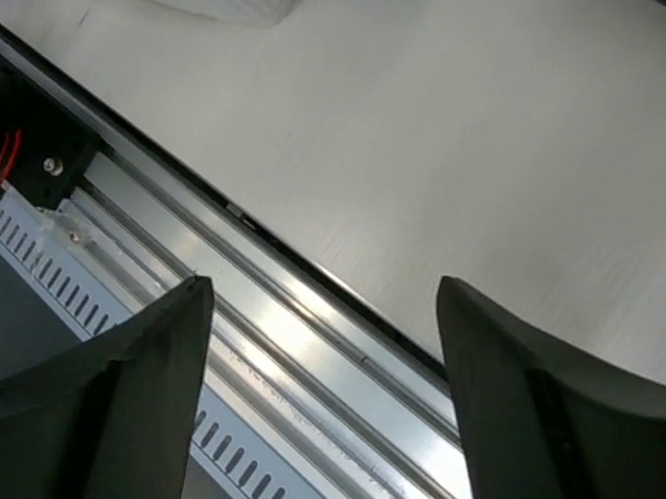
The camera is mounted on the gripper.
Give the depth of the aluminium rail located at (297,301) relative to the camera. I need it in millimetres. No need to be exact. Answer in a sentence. The camera sees the aluminium rail located at (297,301) at a depth of 333 mm.
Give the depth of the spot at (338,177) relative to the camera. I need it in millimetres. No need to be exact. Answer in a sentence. The camera sees the spot at (338,177) at a depth of 332 mm.
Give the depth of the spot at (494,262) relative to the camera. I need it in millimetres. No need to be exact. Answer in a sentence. The camera sees the spot at (494,262) at a depth of 297 mm.
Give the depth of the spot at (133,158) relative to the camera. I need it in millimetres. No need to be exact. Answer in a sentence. The camera sees the spot at (133,158) at a depth of 386 mm.
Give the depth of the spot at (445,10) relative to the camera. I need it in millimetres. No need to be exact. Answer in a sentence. The camera sees the spot at (445,10) at a depth of 318 mm.
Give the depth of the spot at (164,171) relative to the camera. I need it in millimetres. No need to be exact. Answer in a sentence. The camera sees the spot at (164,171) at a depth of 377 mm.
